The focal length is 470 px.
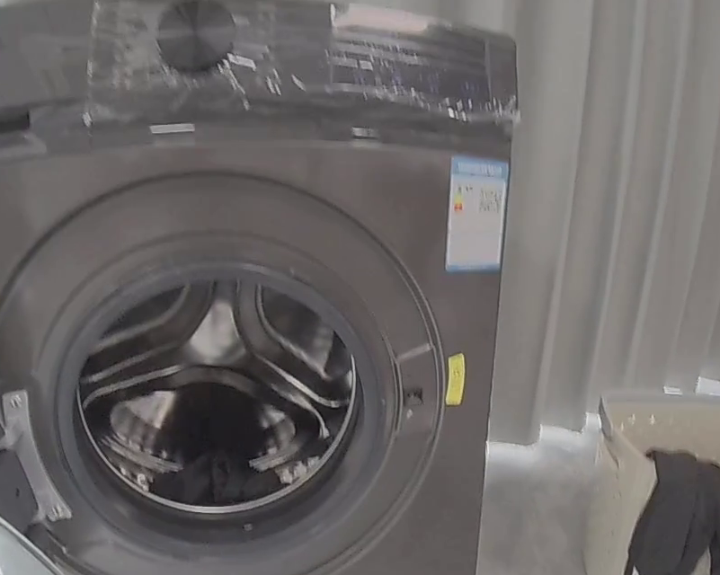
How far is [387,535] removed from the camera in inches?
20.06

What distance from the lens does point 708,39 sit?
1047 mm

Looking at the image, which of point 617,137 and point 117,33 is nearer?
point 117,33

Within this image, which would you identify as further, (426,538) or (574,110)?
(574,110)

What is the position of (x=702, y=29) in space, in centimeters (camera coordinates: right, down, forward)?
(90.3, -79.7, 103.9)

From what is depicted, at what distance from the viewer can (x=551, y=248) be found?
1024 mm

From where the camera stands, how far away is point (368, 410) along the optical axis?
1.563 ft

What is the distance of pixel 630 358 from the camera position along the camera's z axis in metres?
1.222

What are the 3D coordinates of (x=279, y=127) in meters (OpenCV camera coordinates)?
(-0.068, -0.130, 0.386)

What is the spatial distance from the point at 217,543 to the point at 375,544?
7.24 inches

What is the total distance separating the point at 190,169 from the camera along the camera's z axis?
0.378 metres

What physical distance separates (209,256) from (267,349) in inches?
12.93

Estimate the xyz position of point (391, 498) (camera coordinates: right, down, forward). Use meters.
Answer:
(0.029, 0.244, 0.509)

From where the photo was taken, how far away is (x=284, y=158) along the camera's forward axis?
396 millimetres

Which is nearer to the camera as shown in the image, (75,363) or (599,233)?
(75,363)

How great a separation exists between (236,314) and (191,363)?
96 mm

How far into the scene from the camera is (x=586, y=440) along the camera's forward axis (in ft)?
3.902

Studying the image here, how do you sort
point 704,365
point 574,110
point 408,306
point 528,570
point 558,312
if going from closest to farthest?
point 408,306
point 528,570
point 574,110
point 558,312
point 704,365

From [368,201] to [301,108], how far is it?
0.098 meters

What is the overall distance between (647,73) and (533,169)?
43.7cm

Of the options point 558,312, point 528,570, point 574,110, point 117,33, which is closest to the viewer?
point 117,33

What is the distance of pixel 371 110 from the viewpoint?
1.313ft

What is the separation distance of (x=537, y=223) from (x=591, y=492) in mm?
669
